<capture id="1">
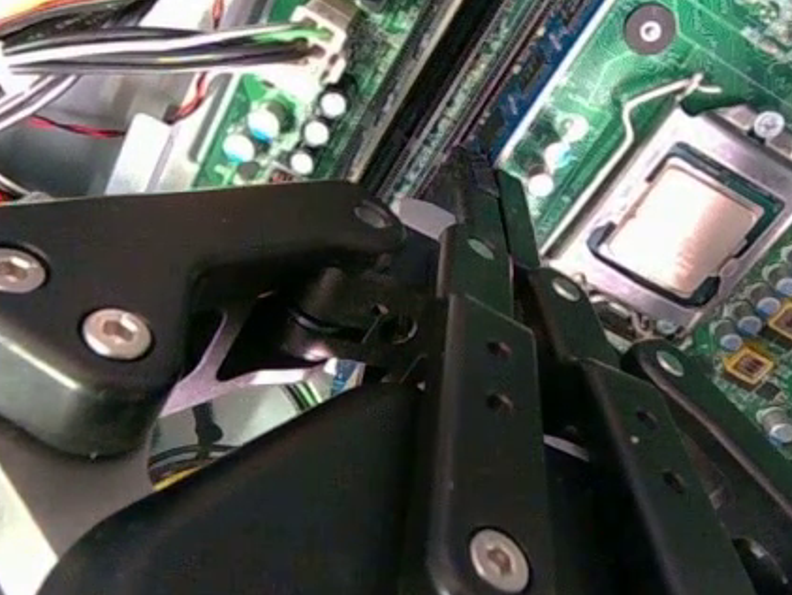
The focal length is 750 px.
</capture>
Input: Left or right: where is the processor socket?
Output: right
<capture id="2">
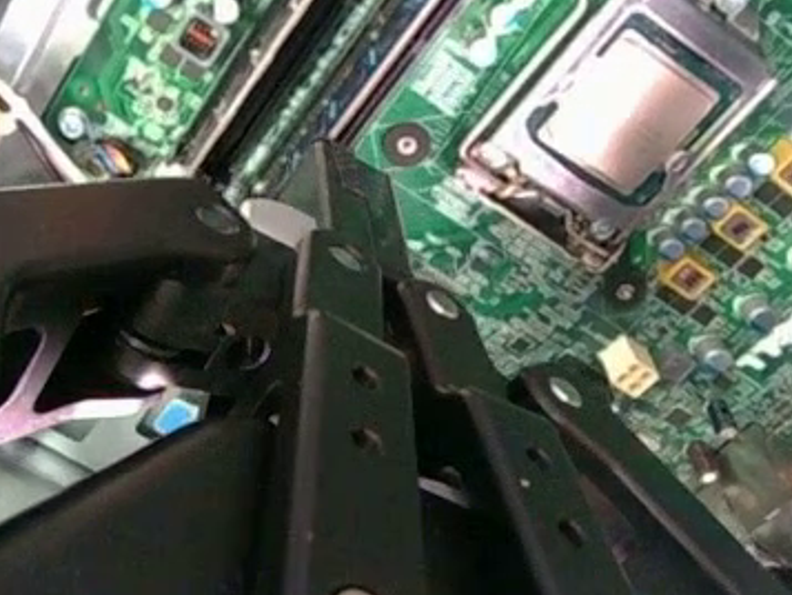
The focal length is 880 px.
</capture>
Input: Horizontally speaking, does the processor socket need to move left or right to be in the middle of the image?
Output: left
